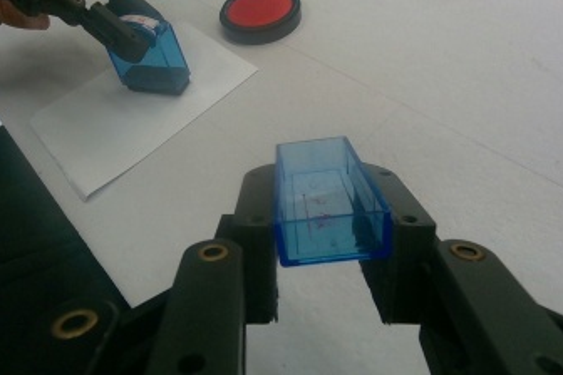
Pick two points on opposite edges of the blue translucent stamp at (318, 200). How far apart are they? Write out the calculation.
Real span ≈ 2.4 cm
Edges: (275, 205), (380, 195)
Span in the image = √((380 − 275)² + (205 − 195)²) = 105 px
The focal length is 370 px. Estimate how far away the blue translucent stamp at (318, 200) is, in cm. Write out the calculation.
Distance from the camera = focal length × real span ÷ span in the image = 370 × 2.4 ÷ 105 = 8.5 cm
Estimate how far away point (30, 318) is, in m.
0.191
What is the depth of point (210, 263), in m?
0.069
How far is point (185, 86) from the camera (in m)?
0.273
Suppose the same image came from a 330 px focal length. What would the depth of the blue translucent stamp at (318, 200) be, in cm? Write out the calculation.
Distance from the camera = focal length × real span ÷ span in the image = 330 × 2.4 ÷ 105 = 7.5 cm
